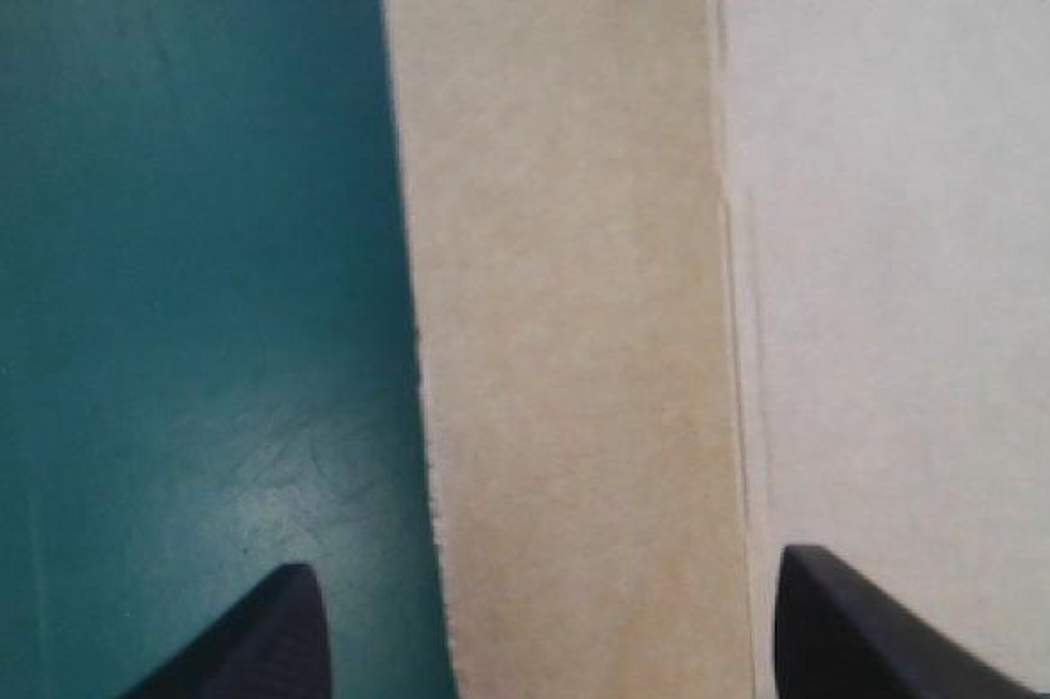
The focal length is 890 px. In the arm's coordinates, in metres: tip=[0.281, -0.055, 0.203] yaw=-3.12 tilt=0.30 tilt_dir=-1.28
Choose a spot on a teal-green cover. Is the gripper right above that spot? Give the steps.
Teal-green cover: pixel (196, 376)
Where the gripper would land: (583, 462)
Offset right in the image ≈ -0.113 m
Offset up in the image ≈ 0.025 m
Image right, in the arm's axes = (cos(yaw), sin(yaw)) = (cos(-3.12), sin(-3.12)) = (-1.000, -0.022)
Image up, in the arm's axes = (-sin(yaw), cos(yaw)) = (0.022, -1.000)
Move = offset right × image right + offset up × image up = -0.113 × (-1.000, -0.022) + 0.025 × (0.022, -1.000) = (0.114, -0.023) m
New position = tip + move = (0.281, -0.055) + (0.114, -0.023) = (0.395, -0.078) m
Distance to move = √(0.114² + (-0.023)²) = 0.116 m
Lined up (within 0.02 m)? 0.116 ≥ 0.02, so no
